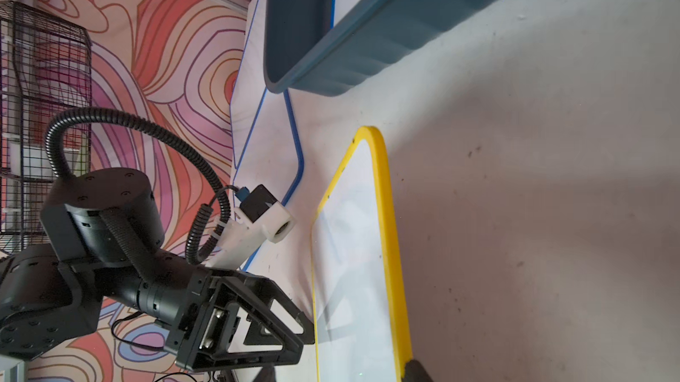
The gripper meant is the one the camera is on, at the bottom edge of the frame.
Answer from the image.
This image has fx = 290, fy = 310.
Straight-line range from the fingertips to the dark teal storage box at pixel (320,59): 17.6 cm.
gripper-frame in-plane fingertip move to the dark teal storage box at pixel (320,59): Left: 1.7 cm, then up: 9.0 cm.
